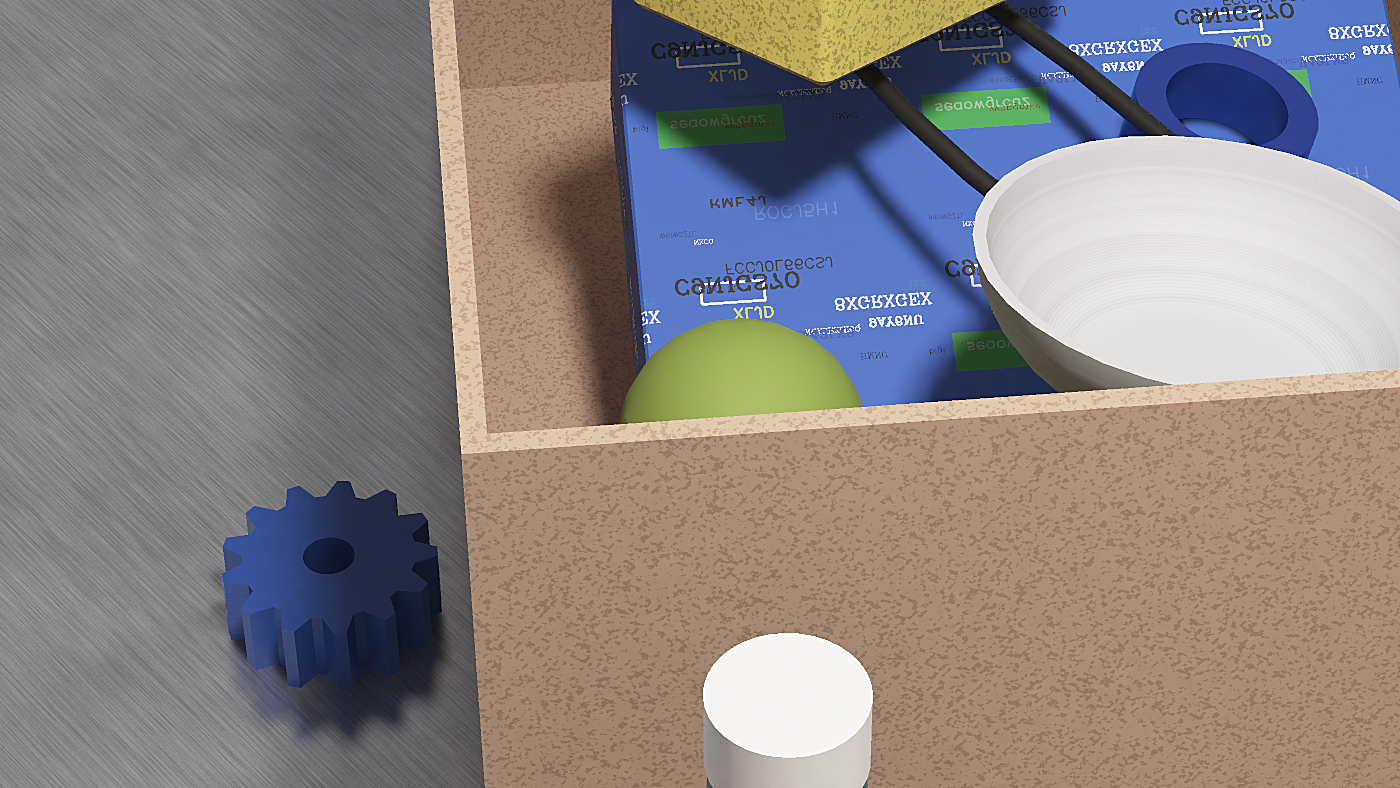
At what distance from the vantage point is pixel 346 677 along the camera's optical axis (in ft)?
3.24

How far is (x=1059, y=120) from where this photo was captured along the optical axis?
3.268 feet

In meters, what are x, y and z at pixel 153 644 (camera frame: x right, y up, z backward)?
(-0.144, -0.066, -1.003)

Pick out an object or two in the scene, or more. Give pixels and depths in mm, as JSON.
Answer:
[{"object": "bowl", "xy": [1189, 265], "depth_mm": 897}]

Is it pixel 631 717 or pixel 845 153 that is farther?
pixel 845 153

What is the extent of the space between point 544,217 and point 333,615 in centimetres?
18.8

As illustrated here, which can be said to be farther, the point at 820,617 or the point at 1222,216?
the point at 1222,216

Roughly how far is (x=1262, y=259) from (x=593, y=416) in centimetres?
23.5

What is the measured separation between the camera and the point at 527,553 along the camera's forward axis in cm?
75.4

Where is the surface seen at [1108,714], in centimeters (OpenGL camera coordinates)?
(8.6, -6.8, -80.2)

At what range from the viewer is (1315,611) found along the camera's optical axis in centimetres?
78.7

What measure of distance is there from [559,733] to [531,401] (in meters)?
0.28

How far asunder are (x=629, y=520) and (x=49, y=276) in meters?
0.41

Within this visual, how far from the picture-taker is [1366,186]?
0.89 metres

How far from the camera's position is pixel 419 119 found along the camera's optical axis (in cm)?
116.6

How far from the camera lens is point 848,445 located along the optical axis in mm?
742

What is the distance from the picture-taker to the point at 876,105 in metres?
1.00

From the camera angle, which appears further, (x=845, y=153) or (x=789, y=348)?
(x=845, y=153)
